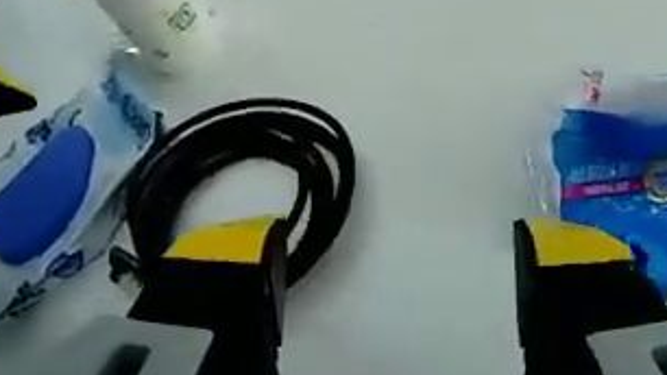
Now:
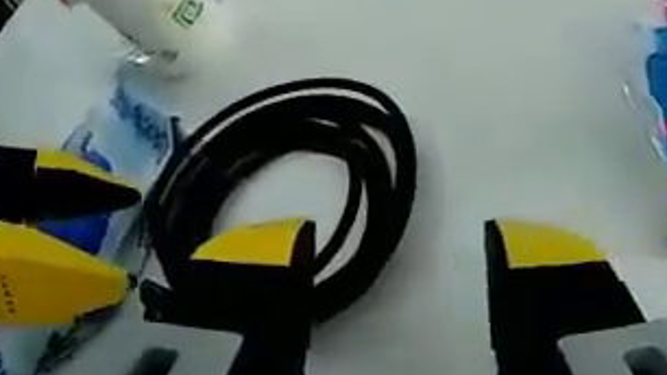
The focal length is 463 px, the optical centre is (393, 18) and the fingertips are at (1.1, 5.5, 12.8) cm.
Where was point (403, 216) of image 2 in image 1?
[338, 225]
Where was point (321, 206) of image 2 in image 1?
[274, 206]
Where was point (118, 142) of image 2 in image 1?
[105, 123]
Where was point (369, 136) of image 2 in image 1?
[319, 153]
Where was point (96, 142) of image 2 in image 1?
[84, 119]
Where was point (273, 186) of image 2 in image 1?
[235, 184]
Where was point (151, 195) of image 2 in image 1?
[130, 173]
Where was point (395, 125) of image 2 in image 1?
[342, 147]
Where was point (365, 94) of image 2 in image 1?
[318, 117]
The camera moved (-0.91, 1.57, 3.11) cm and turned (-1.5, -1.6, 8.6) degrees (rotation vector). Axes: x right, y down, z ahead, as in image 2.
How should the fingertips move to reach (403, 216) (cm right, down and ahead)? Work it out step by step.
Same point in image 1: (338, 225)
Lens distortion: too large to triangulate
Depth by eye ≈ 14.6 cm
Right of the camera ≈ 0.4 cm
Down from the camera ≈ 6.7 cm
From the fingertips = (right, down, depth) - fingertips = (0.4, 6.7, 14.6) - (1.1, 5.5, 12.8) = (-0.7, 1.2, 1.8) cm
Between the fingers? no
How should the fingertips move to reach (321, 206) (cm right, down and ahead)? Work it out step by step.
Same point in image 1: (274, 206)
Lens distortion: too large to triangulate
Depth by eye ≈ 17.0 cm
Right of the camera ≈ -2.8 cm
Down from the camera ≈ 7.4 cm
From the fingertips = (right, down, depth) - fingertips = (-2.8, 7.4, 17.0) - (1.1, 5.5, 12.8) = (-3.9, 1.9, 4.2) cm
Between the fingers? no
